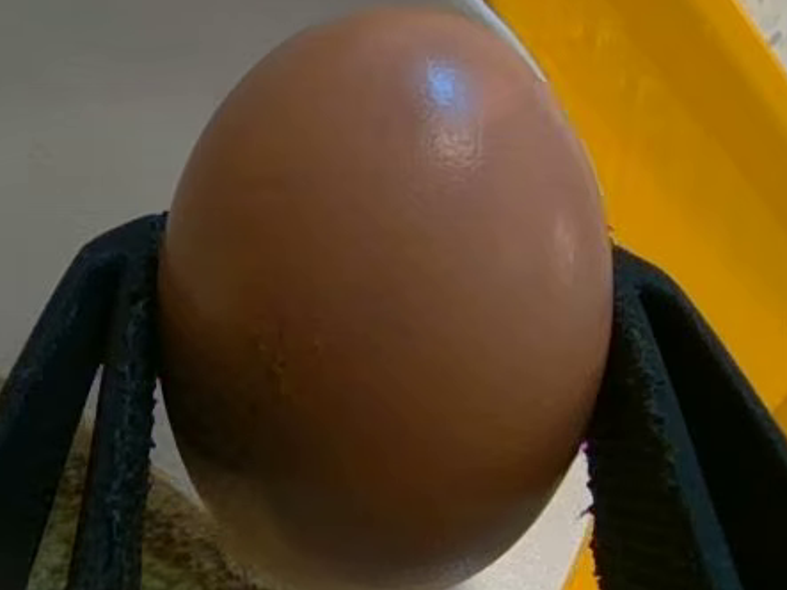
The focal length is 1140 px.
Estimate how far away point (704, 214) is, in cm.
20.9
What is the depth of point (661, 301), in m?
0.111
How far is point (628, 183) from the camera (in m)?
0.197
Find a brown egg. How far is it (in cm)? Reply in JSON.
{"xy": [386, 246], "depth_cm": 9.5}
